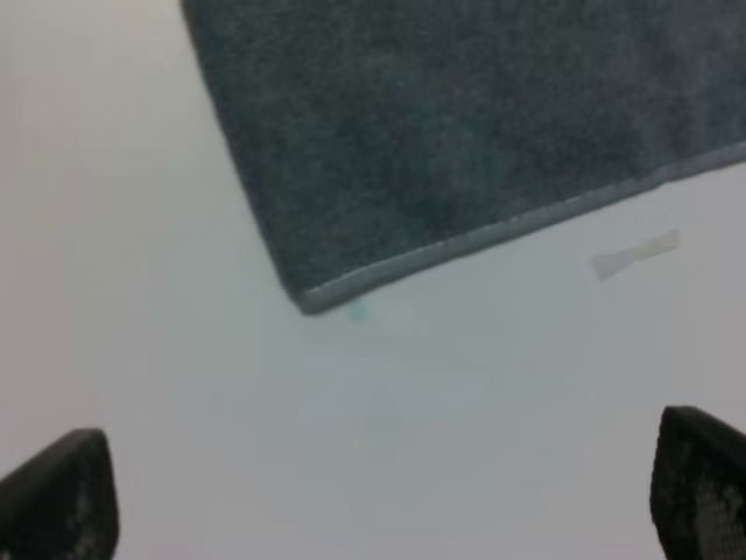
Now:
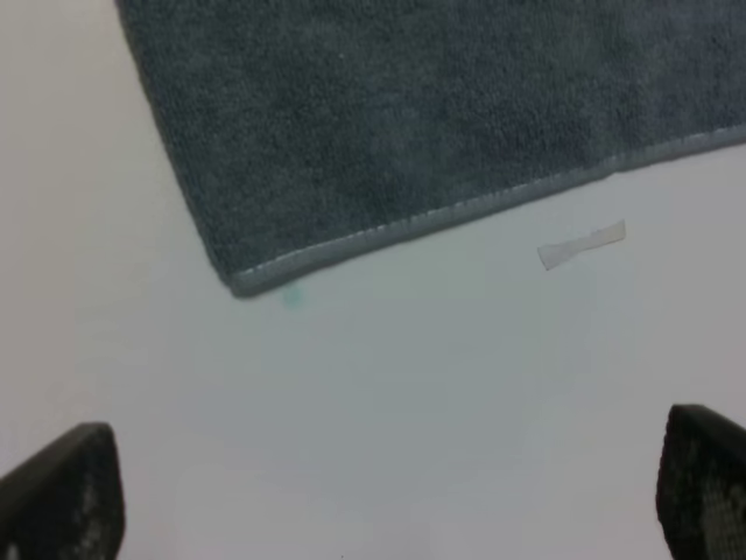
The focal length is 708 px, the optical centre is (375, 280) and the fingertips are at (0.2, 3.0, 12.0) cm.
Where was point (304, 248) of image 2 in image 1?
[368, 266]
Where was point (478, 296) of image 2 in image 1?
[534, 308]
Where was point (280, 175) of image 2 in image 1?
[344, 198]
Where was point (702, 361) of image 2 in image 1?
out of view
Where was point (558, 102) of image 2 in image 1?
[609, 116]
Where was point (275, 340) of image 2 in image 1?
[341, 354]
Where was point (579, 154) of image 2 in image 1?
[630, 166]
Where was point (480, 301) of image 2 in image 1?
[536, 312]
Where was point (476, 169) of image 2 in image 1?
[529, 185]
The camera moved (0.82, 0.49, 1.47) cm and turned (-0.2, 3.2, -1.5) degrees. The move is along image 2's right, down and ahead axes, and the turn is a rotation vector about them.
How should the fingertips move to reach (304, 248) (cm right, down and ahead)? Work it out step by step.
Match in image 1: (368, 266)
Lens distortion: small
Corrected for the turn = (368, 266) rotated by (0.2, -3.2, 1.5) degrees = (329, 263)
Disparity in x = 329 - 304 = 25 px
Pixels from centre = 329 - 375 = -46 px
Depth = (focal length * move right - pixels from centre * move ahead) / disparity = (708 * 0.82 - (-46) * 1.47) / 25 = (580.56 - (-67.62)) / 25 = 648.18 / 25 = 25.9 cm
Right of the camera = (x - centre x) * depth / focal length = (304 - 375) * 25.9 / 708 = -2.6 cm
Down from the camera = (y - centre y) * depth / focal length = (248 - 280) * 25.9 / 708 = -1.2 cm
From the fingertips = (right, down, depth) - fingertips = (-2.6, -1.2, 25.9) - (0.2, 3.0, 12.0) = (-2.8, -4.2, 13.9) cm
Would the fingertips close on that exact spot? no
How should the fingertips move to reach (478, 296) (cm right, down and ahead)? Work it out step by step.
Match in image 1: (534, 308)
Lens distortion: small
Corrected for the turn = (534, 308) rotated by (0.2, -3.2, 1.5) degrees = (492, 309)
Disparity in x = 492 - 478 = 14 px
Pixels from centre = 492 - 375 = 117 px
Depth = (focal length * move right - pixels from centre * move ahead) / disparity = (708 * 0.82 - 117 * 1.47) / 14 = (580.56 - 171.99) / 14 = 408.57 / 14 = 29.2 cm
Right of the camera = (x - centre x) * depth / focal length = (478 - 375) * 29.2 / 708 = 4.2 cm
Down from the camera = (y - centre y) * depth / focal length = (296 - 280) * 29.2 / 708 = 0.7 cm
From the fingertips = (right, down, depth) - fingertips = (4.2, 0.7, 29.2) - (0.2, 3.0, 12.0) = (4.0, -2.3, 17.2) cm
Would the fingertips close on that exact spot? no
